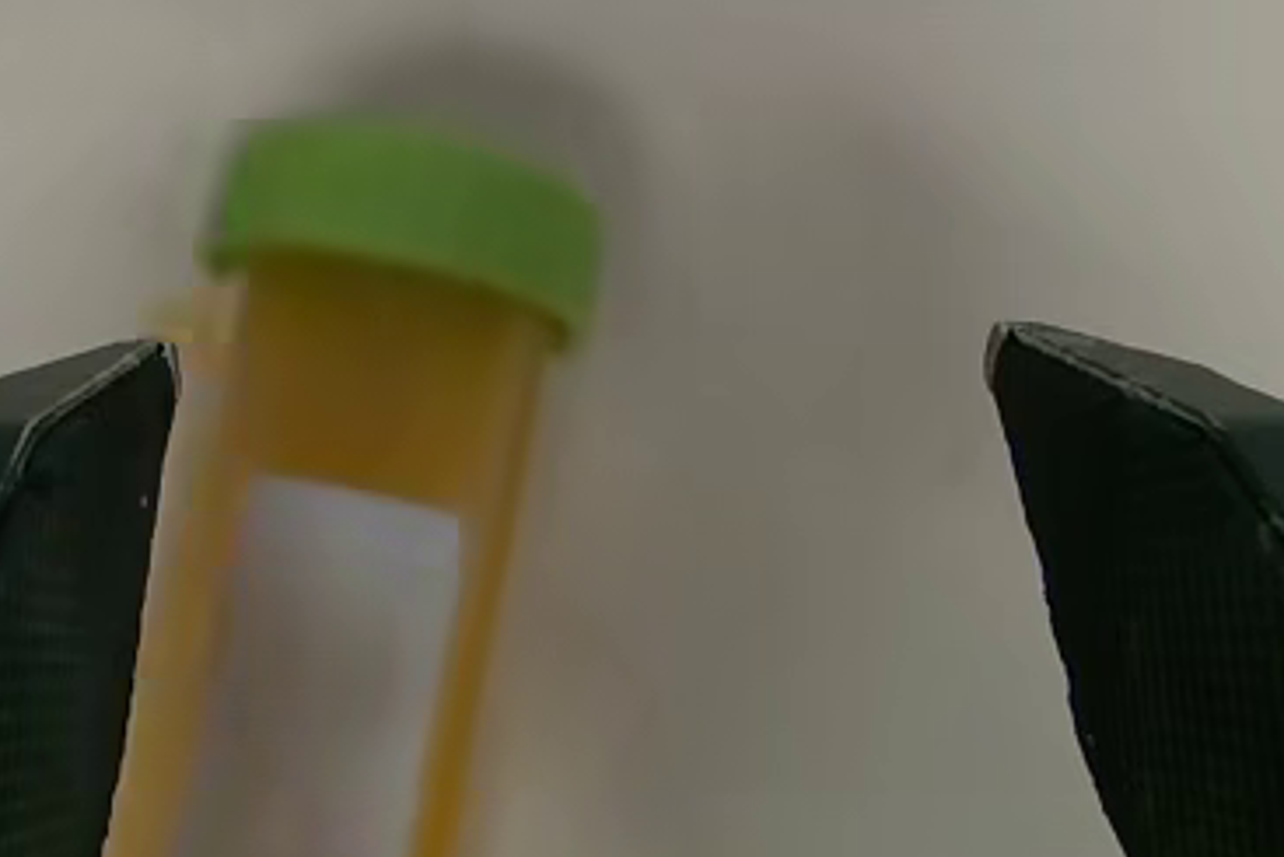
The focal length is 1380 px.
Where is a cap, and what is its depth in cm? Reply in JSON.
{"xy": [400, 218], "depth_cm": 12.1}
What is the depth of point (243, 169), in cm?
12.8
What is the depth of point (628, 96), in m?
0.15
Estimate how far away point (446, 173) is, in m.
0.12
